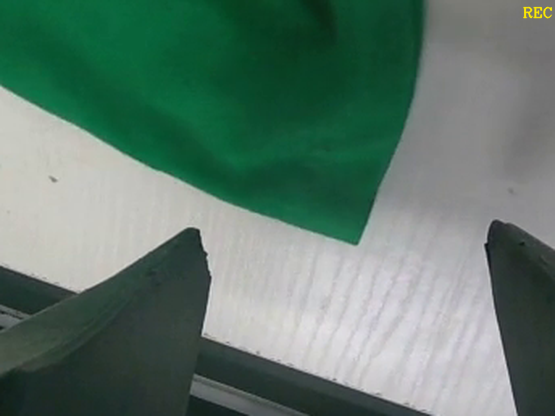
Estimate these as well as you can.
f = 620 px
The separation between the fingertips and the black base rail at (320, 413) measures 0.090 m.
